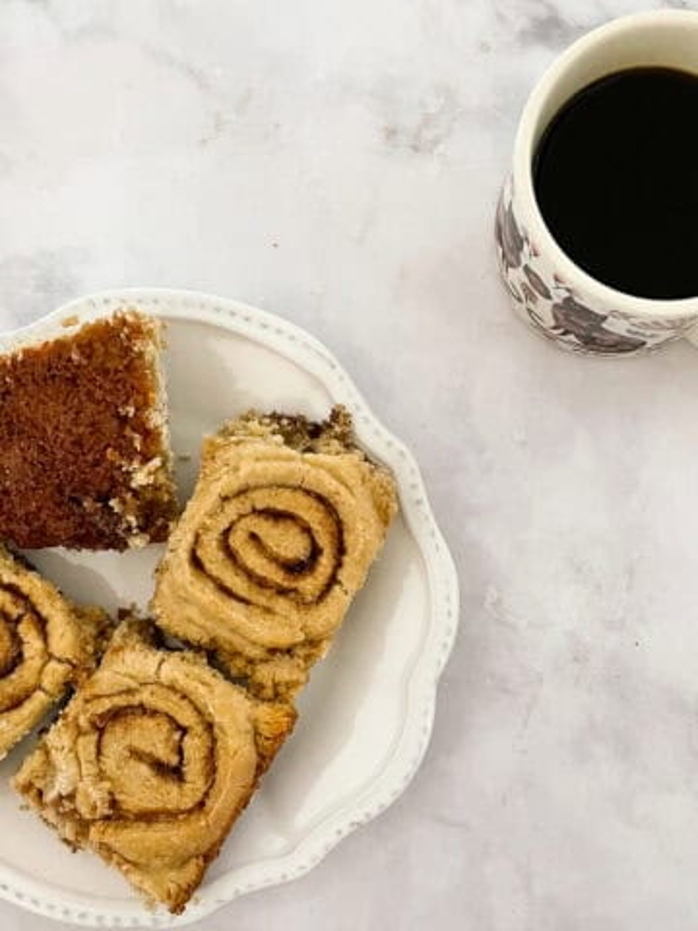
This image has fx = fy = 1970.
Estimate the baked pastry at (154, 763)'s real width, not how big it looks in the image. (in mm)
Answer: 73
The cinnamon roll slice at (276, 544) length (mm)?
Answer: 93
Camera distance of the cinnamon roll slice at (276, 544) (mm)?
Answer: 648
